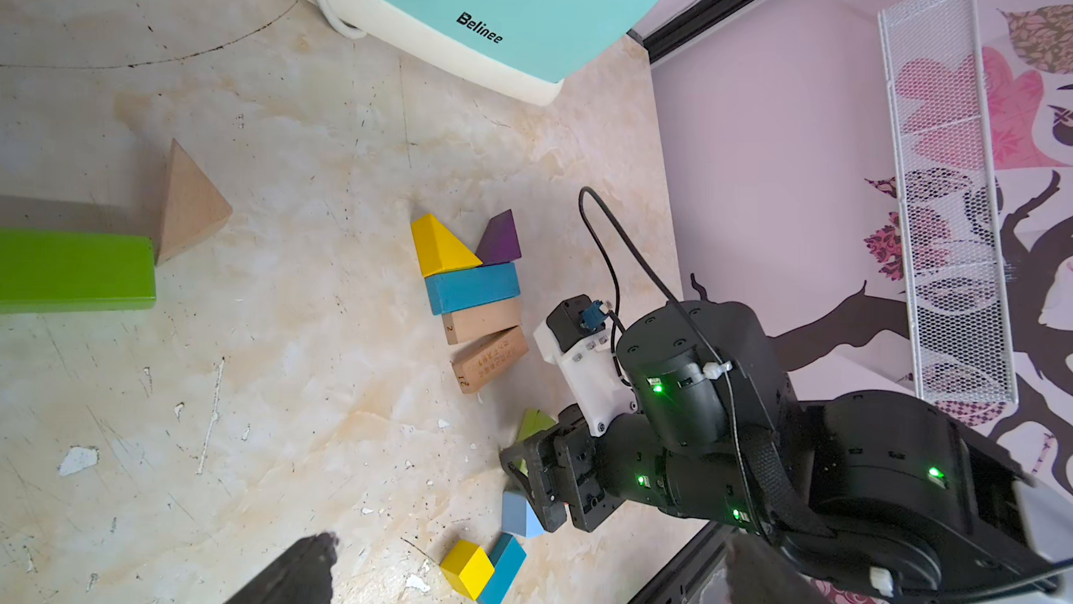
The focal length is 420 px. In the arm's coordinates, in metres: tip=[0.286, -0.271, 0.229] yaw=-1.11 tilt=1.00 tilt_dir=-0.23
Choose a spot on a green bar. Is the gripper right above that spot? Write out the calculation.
Green bar: pixel (26, 271)
Going straight down, the gripper lands at: (261, 481)
Error right in the picture ≈ -0.103 m
Error up in the picture ≈ 0.086 m
Picture right, in the arm's axes = (cos(yaw), sin(yaw)) = (cos(-1.11), sin(-1.11)) = (0.445, -0.896)
Picture up, in the arm's axes = (-sin(yaw), cos(yaw)) = (0.896, 0.445)
Move = error right * picture right + error up * picture up = -0.103 * (0.445, -0.896) + 0.086 * (0.896, 0.445) = (0.031, 0.131) m
Goal = tip + move = (0.286, -0.271) + (0.031, 0.131) = (0.317, -0.140) m
Length of the move = sqrt(0.031^2 + 0.131^2) = 0.135 m
Lined up (within 0.02 m)? 0.135 >= 0.02, so no
